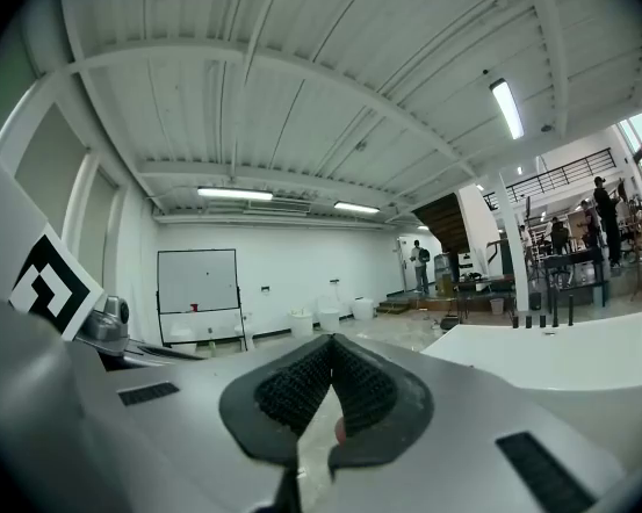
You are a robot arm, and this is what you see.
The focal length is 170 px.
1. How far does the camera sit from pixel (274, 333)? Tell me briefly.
From the lens, pixel (274, 333) is about 3.660 m away.
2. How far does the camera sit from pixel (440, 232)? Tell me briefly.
From the lens, pixel (440, 232) is about 4.334 m away.
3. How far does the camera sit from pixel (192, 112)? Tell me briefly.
From the lens, pixel (192, 112) is about 1.313 m away.
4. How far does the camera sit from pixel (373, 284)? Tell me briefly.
From the lens, pixel (373, 284) is about 5.001 m away.
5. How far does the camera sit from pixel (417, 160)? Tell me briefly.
From the lens, pixel (417, 160) is about 2.534 m away.
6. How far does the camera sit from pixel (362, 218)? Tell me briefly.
From the lens, pixel (362, 218) is about 4.908 m away.
